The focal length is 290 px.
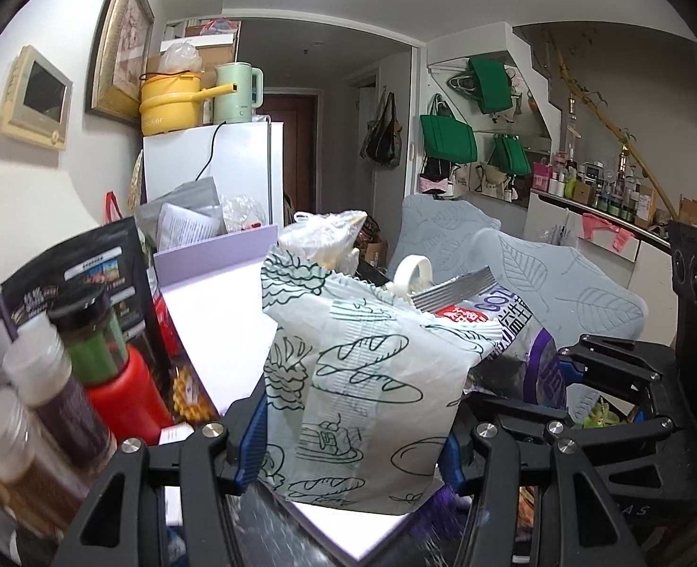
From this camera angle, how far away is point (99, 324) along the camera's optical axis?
180 millimetres

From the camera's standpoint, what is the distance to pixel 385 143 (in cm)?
211.4

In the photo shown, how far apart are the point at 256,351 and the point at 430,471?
326mm

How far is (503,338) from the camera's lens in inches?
4.16

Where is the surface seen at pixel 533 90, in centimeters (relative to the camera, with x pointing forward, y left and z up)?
(119.4, -111.1, 118.3)

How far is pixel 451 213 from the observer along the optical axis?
3.084 feet

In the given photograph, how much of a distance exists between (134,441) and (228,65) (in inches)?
44.84

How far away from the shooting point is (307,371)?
0.08 m

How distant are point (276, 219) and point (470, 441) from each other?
3.532 ft

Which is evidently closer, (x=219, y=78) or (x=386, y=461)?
(x=386, y=461)

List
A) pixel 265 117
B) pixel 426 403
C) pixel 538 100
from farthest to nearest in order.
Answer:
pixel 538 100 → pixel 265 117 → pixel 426 403

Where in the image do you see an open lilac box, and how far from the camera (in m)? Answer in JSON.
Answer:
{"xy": [220, 318], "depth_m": 0.380}

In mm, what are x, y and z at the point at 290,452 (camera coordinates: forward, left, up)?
(80, 19, -54)

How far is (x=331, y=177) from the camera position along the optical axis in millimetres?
3531

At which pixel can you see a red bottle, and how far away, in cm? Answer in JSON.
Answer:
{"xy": [126, 394], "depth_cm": 19.9}

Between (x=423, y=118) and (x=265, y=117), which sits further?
(x=423, y=118)

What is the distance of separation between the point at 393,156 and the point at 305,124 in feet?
6.65

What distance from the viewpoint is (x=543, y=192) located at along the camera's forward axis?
4.653 feet

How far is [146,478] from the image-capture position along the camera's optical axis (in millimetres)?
50
